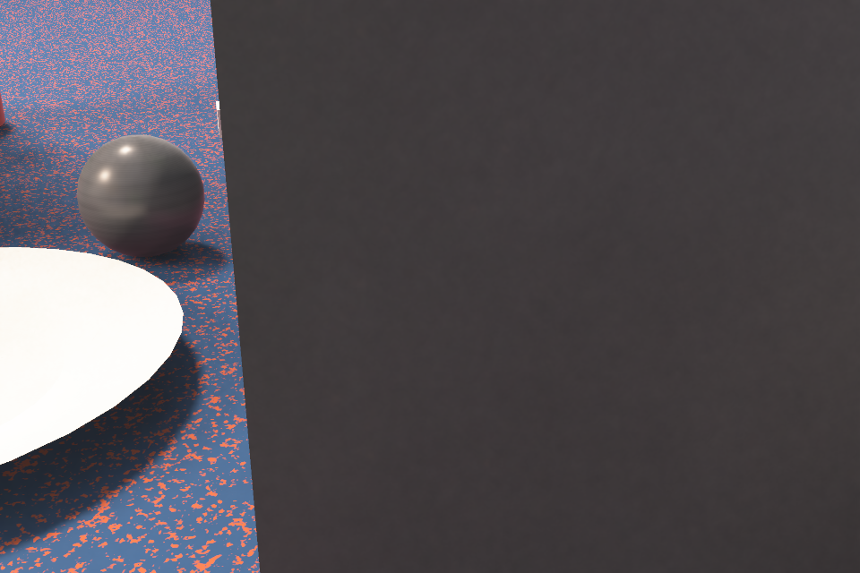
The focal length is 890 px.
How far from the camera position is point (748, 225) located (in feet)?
0.499

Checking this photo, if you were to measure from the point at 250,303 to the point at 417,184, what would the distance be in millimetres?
35

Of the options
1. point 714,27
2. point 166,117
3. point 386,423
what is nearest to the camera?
point 714,27

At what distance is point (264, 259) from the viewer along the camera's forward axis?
0.148 metres

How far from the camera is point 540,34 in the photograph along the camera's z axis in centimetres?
13.7

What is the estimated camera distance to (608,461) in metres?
0.168

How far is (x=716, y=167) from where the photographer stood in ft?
0.484

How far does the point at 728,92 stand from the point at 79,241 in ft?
1.034

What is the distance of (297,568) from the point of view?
173 millimetres

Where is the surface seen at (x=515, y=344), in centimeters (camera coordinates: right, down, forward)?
(1.5, 1.0, 15.7)

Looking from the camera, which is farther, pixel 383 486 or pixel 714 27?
pixel 383 486

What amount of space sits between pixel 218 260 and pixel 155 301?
7.8 cm

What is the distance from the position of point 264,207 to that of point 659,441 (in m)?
0.085

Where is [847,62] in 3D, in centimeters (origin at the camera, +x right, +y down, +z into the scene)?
(6.7, -3.6, 14.2)

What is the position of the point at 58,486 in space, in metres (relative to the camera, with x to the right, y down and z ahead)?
(-0.092, 0.050, 0.221)

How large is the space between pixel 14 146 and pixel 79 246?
20.4 cm

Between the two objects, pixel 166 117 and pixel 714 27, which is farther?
pixel 166 117

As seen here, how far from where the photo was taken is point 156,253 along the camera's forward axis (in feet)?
1.182

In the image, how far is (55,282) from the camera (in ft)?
1.025

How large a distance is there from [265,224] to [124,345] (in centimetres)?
14.0

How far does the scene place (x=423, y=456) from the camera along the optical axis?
16.5 cm

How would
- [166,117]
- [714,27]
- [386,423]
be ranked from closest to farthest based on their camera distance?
[714,27] < [386,423] < [166,117]
